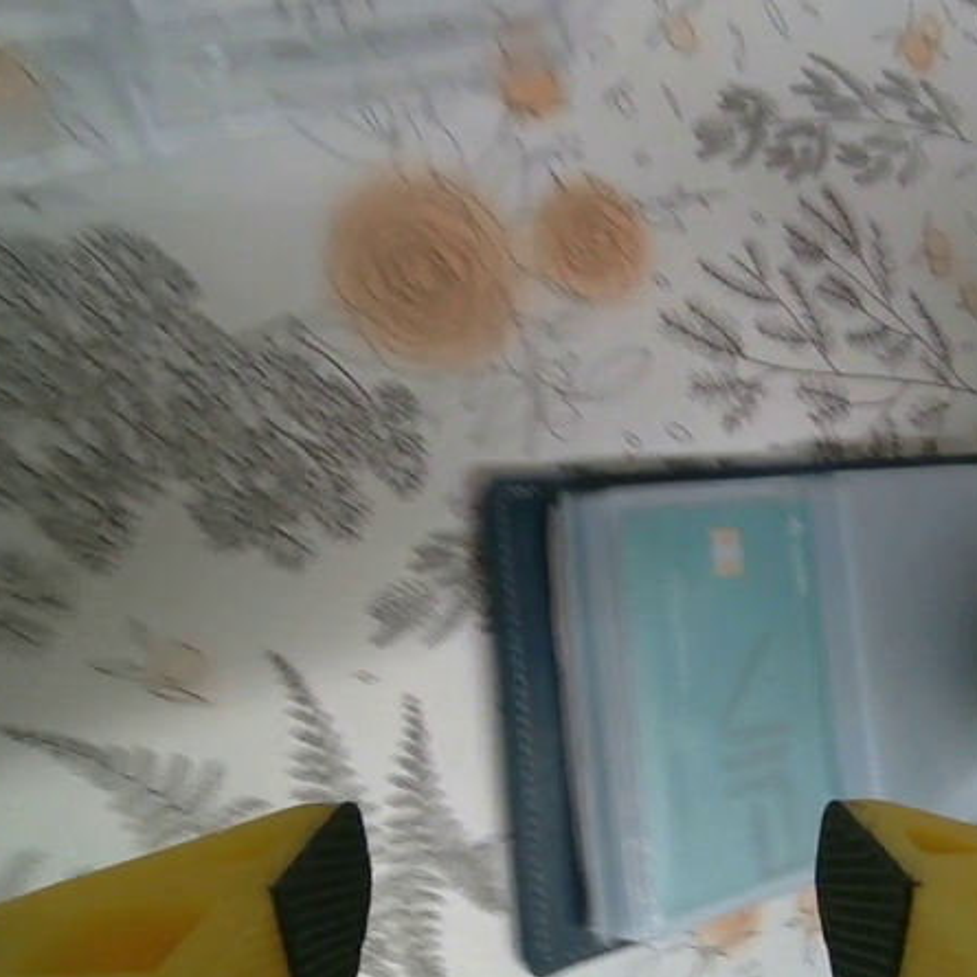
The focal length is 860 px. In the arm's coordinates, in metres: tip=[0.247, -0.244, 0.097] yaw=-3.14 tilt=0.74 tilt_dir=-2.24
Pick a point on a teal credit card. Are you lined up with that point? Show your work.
Teal credit card: at (727, 653)
Where the gripper would land if lowered vertically: (376, 747)
Error right in the image ≈ 0.075 m
Error up in the image ≈ 0.017 m
Image right, in the arm's axes = (cos(yaw), sin(yaw)) = (cos(-3.14), sin(-3.14)) = (-1.000, -0.002)
Image up, in the arm's axes = (-sin(yaw), cos(yaw)) = (0.002, -1.000)
Move = error right × image right + error up × image up = 0.075 × (-1.000, -0.002) + 0.017 × (0.002, -1.000) = (-0.075, -0.017) m
Target = tip + move = (0.247, -0.244) + (-0.075, -0.017) = (0.172, -0.261) m
Length of the move = √((-0.075)² + (-0.017)²) = 0.077 m
Lined up (within 0.02 m)? 0.077 ≥ 0.02, so no
